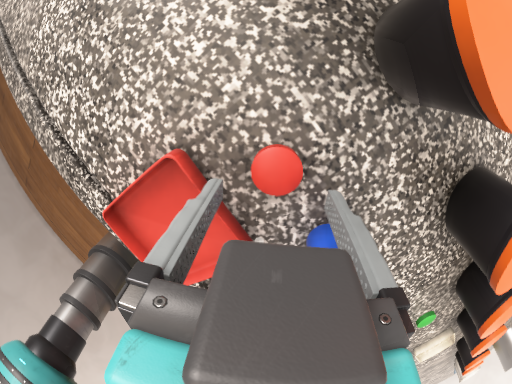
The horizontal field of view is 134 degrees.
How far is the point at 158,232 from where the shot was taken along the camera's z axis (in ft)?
0.766

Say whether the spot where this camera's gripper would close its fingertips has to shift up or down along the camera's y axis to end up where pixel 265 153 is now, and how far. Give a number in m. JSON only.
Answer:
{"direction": "up", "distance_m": 0.033}

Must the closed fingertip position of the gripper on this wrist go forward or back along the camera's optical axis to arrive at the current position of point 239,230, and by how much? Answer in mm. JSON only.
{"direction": "forward", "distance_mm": 40}

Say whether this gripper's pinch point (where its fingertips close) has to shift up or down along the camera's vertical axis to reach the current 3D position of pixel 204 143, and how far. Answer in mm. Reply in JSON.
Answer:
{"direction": "up", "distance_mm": 45}

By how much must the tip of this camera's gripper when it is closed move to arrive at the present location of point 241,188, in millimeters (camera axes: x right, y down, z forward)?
(-28, -5, 35)

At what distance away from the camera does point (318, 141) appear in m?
0.178

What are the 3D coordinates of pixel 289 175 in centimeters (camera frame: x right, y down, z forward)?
(2.8, -1.4, 17.9)

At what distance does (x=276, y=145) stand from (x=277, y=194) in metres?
0.042

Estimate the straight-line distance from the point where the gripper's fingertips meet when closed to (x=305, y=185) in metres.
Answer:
0.042

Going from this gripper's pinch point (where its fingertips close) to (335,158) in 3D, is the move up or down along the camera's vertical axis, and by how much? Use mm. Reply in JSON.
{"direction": "up", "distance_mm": 31}

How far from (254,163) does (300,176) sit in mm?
40

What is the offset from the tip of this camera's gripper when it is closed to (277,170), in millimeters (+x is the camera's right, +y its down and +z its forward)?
(3, -19, 9)

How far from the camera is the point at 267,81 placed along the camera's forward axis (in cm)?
16.1

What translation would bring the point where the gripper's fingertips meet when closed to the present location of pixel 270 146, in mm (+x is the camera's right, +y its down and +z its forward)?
(-3, -39, 11)

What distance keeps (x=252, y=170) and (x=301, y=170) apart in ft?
0.135

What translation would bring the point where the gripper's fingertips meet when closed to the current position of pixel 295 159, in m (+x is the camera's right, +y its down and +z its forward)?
(0.017, -0.028, 0.007)

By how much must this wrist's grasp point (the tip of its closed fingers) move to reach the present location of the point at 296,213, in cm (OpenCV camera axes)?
(2.5, 1.9, 4.2)

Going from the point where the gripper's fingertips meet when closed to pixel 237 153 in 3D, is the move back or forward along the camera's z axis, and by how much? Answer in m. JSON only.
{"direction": "forward", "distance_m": 0.021}

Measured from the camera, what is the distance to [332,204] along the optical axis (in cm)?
14.7

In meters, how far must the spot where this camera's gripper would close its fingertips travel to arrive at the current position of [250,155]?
0.044
